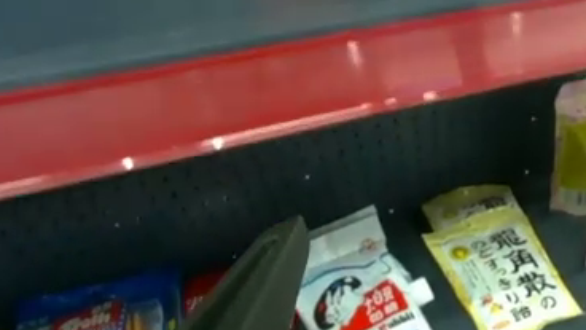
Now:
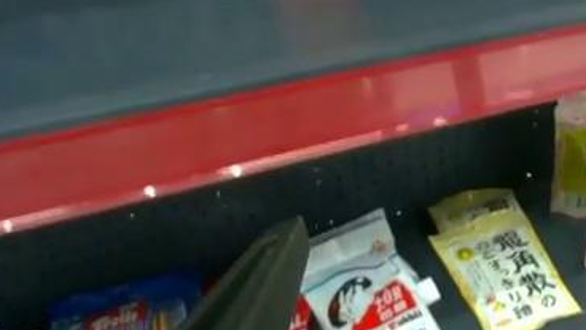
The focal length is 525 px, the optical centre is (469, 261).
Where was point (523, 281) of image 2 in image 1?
[521, 281]
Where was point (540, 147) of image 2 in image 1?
[539, 143]
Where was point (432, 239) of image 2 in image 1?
[425, 238]
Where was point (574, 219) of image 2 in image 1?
[574, 217]
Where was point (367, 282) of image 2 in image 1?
[356, 283]
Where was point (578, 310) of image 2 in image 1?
[579, 311]
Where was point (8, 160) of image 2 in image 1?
out of view
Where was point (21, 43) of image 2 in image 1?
out of view
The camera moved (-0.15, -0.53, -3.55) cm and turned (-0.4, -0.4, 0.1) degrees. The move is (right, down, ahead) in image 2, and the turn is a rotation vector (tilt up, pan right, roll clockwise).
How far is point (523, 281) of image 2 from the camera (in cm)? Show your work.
Match in image 1: (521, 281)
Lens distortion: small
With the camera's turn undone = (521, 281) rotated by (0.4, 0.4, -0.1) degrees = (525, 277)
Disparity in y = 277 - 281 = -4 px, too small to triangulate
Estimated depth ~ 67.2 cm
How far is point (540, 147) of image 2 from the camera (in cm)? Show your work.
Match in image 1: (539, 143)
Lens distortion: small
With the camera's turn undone = (539, 143) rotated by (0.4, 0.4, -0.1) degrees = (543, 139)
Disparity in y = 139 - 147 = -8 px, too small to triangulate
Estimated depth ~ 79.4 cm
